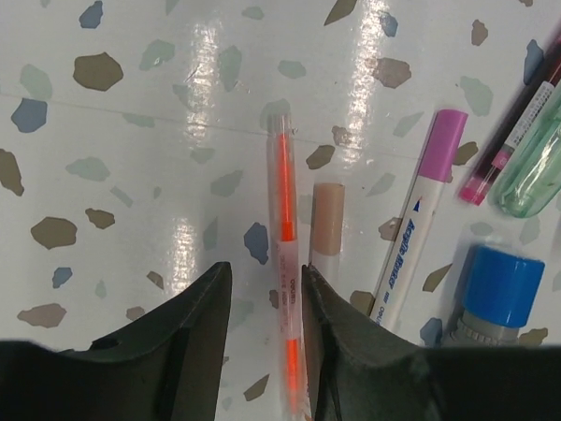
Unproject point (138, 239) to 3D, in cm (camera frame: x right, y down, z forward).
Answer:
(-6.3, 1.3, 16.3)

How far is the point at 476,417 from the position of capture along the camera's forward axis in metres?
0.029

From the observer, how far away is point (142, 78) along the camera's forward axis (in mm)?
147

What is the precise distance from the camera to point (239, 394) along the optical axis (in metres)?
0.185

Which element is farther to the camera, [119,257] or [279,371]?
[279,371]

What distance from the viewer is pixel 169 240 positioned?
0.538ft

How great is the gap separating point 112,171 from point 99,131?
0.056 feet

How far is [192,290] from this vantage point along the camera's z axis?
0.109 m

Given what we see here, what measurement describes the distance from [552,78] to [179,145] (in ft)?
0.530

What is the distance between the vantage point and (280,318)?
0.177m

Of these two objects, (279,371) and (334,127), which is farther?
(279,371)

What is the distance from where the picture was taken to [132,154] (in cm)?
15.4

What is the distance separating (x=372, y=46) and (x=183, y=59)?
78mm

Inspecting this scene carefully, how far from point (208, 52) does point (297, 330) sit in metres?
0.128

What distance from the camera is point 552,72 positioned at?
0.153m

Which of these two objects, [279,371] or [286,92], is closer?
[286,92]

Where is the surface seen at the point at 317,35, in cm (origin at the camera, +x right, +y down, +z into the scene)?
(1.5, -7.2, 14.9)

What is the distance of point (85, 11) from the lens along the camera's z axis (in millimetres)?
140

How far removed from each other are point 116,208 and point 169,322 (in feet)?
0.296

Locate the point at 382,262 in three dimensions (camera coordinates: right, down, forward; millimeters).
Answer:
(49, 25, 175)
